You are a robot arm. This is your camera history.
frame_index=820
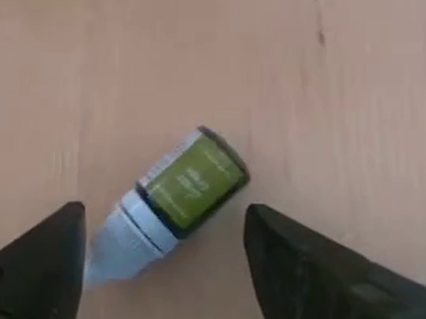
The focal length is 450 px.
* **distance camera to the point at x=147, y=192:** 99 mm
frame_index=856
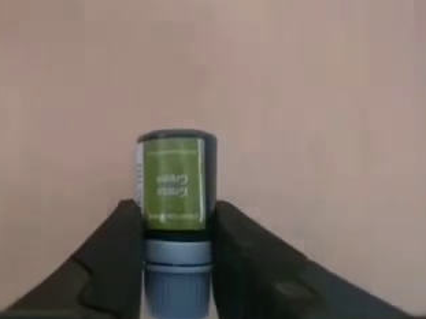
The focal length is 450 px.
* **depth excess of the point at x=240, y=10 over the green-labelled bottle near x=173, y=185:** 54 mm
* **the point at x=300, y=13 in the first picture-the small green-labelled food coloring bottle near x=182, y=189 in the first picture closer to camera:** The small green-labelled food coloring bottle near x=182, y=189 in the first picture
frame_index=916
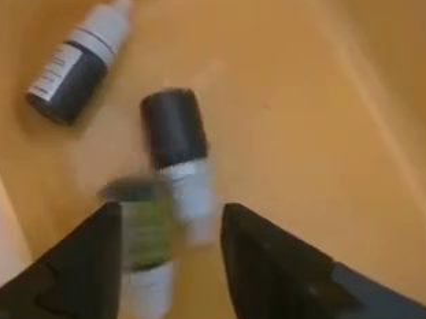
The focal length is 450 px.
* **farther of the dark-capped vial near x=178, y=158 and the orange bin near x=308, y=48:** The orange bin
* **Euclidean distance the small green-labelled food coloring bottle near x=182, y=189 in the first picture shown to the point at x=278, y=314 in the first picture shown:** 33 mm
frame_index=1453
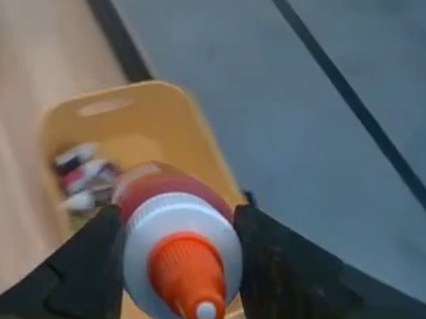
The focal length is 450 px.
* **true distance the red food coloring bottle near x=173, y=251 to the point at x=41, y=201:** 332 mm
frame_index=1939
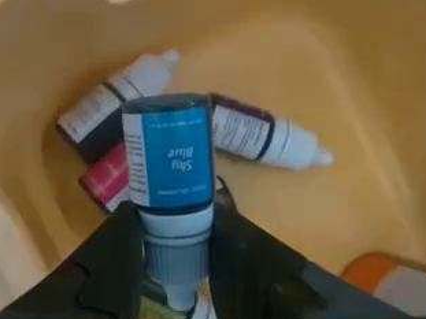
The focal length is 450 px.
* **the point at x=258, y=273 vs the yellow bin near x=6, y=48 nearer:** The point at x=258, y=273
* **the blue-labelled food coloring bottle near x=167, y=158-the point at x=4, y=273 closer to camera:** The blue-labelled food coloring bottle near x=167, y=158
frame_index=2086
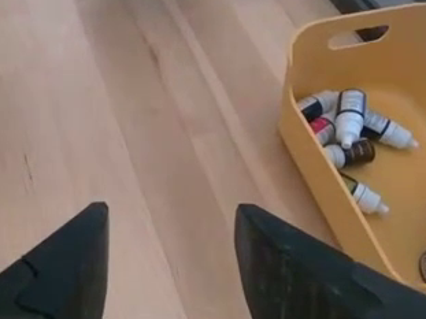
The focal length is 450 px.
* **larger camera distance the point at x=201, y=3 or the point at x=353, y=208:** The point at x=201, y=3
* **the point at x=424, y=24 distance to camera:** 356 mm
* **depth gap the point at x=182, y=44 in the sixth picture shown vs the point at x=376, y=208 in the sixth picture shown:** 74 mm
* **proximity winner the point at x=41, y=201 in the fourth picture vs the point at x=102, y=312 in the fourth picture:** The point at x=102, y=312 in the fourth picture
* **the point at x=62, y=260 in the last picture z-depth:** 73 mm
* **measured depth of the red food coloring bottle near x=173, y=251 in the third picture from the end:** 90 mm
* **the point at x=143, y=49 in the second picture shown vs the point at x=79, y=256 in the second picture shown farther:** The point at x=143, y=49 in the second picture shown
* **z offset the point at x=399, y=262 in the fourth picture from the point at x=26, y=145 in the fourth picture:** 1234 mm
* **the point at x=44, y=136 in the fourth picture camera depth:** 357 mm
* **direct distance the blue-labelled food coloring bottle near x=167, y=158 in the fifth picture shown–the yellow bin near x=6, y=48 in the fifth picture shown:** 46 mm
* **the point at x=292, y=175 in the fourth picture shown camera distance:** 1623 mm
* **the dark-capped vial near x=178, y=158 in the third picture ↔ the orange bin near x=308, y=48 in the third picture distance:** 65 mm
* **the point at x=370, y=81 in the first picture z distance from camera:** 128 mm
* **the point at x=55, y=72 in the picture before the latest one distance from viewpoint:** 125 mm
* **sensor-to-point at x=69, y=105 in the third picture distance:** 135 mm
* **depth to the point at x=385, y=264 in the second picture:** 145 mm
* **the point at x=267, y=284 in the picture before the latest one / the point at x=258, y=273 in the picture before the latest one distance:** 4 mm
